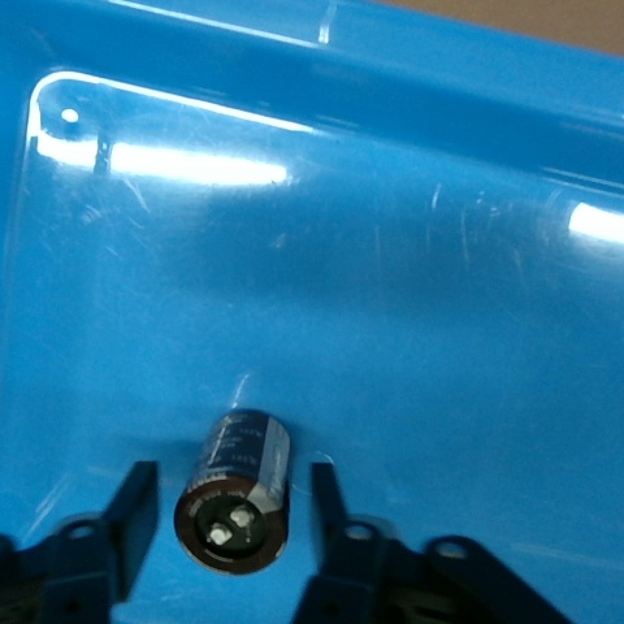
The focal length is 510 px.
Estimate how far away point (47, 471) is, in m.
0.18
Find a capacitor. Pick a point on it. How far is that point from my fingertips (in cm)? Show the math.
Where the fingertips would meet: at (232, 508), depth: about 16.4 cm
Capacitor: at (237, 488), depth: about 13.1 cm
Forward = object depth - fingertip depth = 13.1 - 16.4 = -3.3 cm
Right of the fingertips: about 0.3 cm
Down from the fingertips: about -1.8 cm
Total distance = sqrt(forward^2 + right^2 + down^2) = sqrt((-3.3)^2 + 0.3^2 + (-1.8)^2) = 3.8 cm
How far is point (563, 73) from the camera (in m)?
0.11
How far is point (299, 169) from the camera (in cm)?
15.0
